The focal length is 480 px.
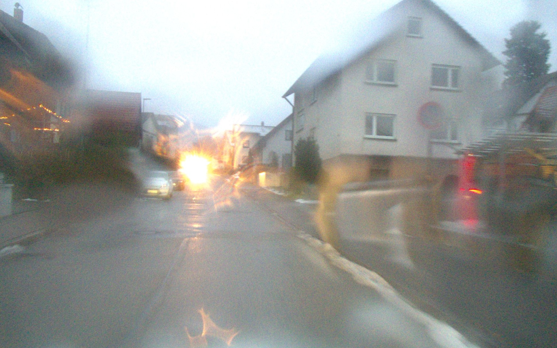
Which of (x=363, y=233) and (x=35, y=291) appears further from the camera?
(x=363, y=233)

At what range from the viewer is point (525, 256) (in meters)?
7.61

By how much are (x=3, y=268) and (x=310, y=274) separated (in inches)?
199

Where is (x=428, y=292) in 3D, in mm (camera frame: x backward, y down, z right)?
(-6144, 1444, 1911)

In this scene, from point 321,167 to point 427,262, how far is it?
62.3 ft

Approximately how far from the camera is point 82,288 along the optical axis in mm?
6669

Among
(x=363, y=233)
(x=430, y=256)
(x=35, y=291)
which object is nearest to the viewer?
(x=35, y=291)

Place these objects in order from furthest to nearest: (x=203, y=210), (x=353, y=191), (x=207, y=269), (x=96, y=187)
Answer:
(x=353, y=191)
(x=96, y=187)
(x=203, y=210)
(x=207, y=269)

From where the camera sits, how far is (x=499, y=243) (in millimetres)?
8318

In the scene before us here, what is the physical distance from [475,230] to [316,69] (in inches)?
900

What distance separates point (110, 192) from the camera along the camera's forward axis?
1092 inches

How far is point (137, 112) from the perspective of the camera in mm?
43090

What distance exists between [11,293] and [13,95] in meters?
21.9

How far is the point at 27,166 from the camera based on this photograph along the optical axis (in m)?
19.6

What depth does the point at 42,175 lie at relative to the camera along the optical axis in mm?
19501

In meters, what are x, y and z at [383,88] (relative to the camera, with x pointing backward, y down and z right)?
(-27.20, -4.61, 5.97)

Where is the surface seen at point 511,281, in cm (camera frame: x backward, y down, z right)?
(-666, 142, 323)

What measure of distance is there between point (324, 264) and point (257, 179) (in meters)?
41.3

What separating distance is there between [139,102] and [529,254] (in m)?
40.7

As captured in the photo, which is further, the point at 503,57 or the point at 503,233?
the point at 503,57

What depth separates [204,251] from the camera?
32.4 ft

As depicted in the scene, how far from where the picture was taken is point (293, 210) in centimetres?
2053

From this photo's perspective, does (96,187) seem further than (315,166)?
No
